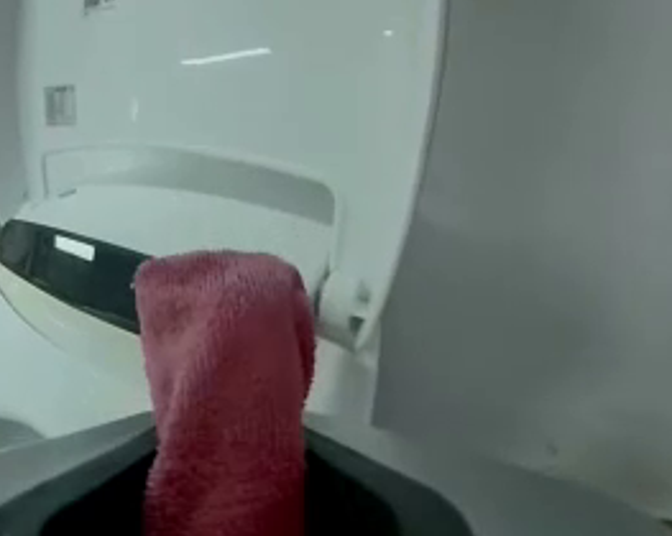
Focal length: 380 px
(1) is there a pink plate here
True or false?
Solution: False
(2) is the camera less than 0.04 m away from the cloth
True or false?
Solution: False
